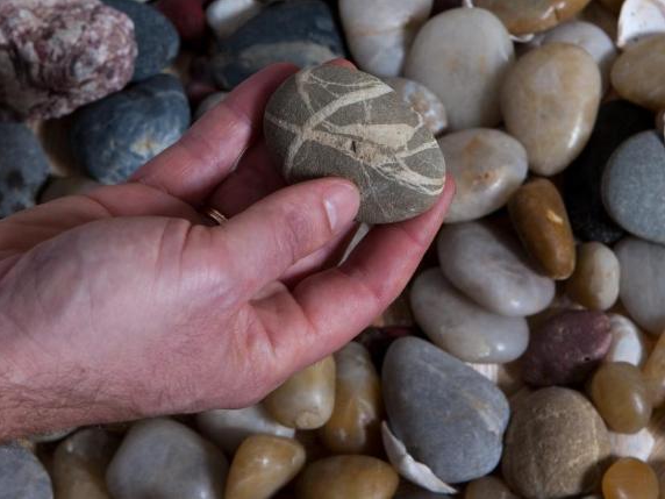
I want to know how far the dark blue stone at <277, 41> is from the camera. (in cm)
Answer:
67.7cm or so.
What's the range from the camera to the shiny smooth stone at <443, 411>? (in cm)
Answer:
60.8cm, roughly.
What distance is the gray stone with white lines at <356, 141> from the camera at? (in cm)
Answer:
Approximately 54.2cm.
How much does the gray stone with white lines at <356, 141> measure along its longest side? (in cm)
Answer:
6.6cm or so.
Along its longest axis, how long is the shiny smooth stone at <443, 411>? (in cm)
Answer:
Best guess, 6.0cm.
